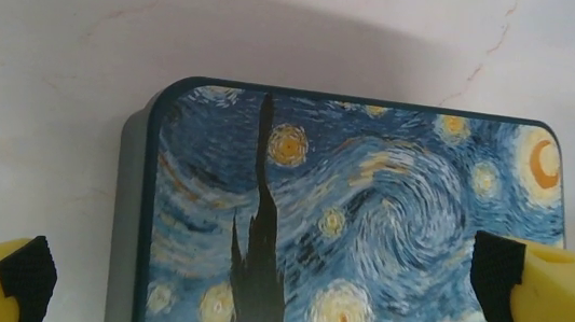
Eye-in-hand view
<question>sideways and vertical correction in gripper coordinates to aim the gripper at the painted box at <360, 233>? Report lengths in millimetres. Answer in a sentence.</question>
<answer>To center the painted box at <360, 233> on the tool axis, the gripper moves 32 millimetres right and 22 millimetres down.</answer>
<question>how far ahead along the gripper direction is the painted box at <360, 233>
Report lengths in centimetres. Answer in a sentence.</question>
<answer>Along where the gripper points, the separation between its tips and the painted box at <360, 233> is 3 centimetres.</answer>
